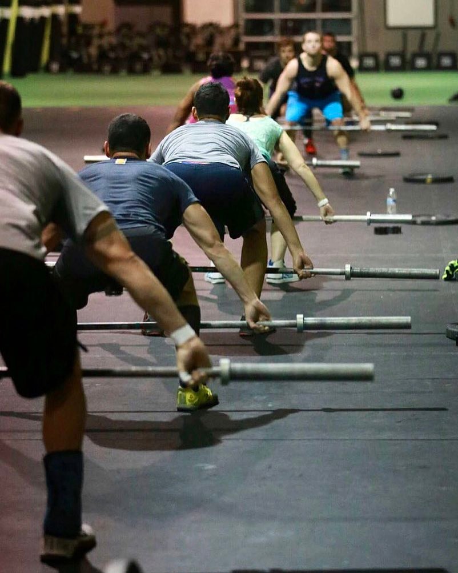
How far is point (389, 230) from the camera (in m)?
19.281
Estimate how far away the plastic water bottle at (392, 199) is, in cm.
1895.3
